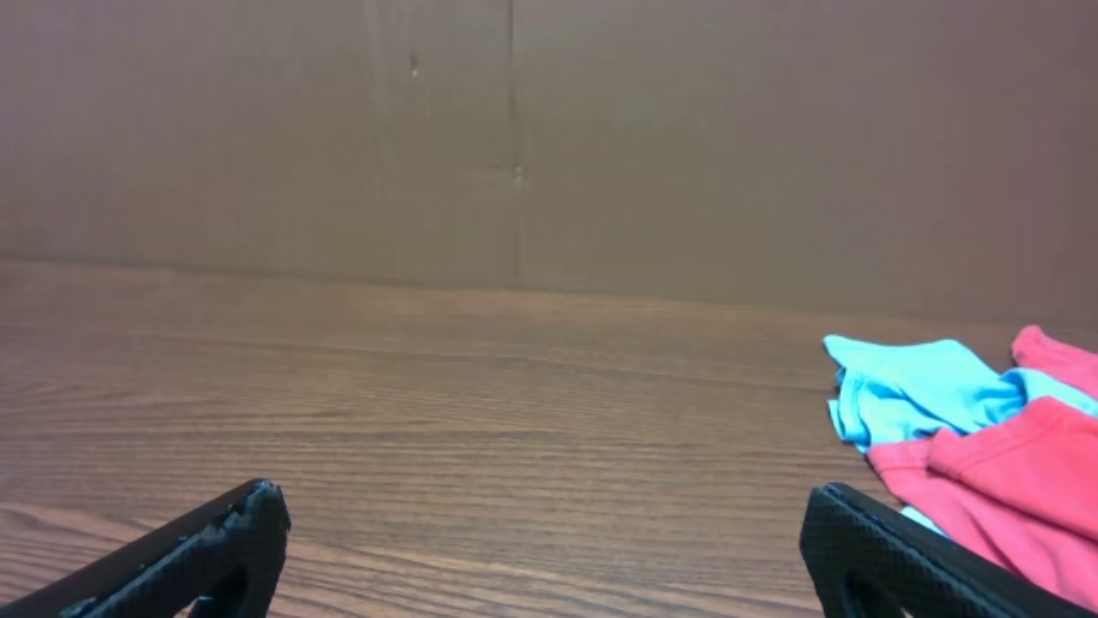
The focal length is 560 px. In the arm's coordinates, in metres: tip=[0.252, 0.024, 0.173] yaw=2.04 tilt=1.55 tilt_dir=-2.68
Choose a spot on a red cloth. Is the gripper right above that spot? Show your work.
Red cloth: at (1001, 481)
Spot straight below the gripper: below the picture
Offset right in the picture ~ 0.265 m
Offset up in the picture ~ 0.174 m
Picture right, in the arm's axes = (cos(yaw), sin(yaw)) = (cos(2.04), sin(2.04)) = (-0.452, 0.892)
Picture up, in the arm's axes = (-sin(yaw), cos(yaw)) = (-0.892, -0.452)
Move = offset right * picture right + offset up * picture up = 0.265 * (-0.452, 0.892) + 0.174 * (-0.892, -0.452) = (-0.275, 0.158) m
New position = tip + move = (0.252, 0.024) + (-0.275, 0.158) = (-0.023, 0.182) m
Distance to move = sqrt((-0.275)**2 + 0.158**2) = 0.317 m
Lined up (within 0.02 m)? 0.317 >= 0.02, so no
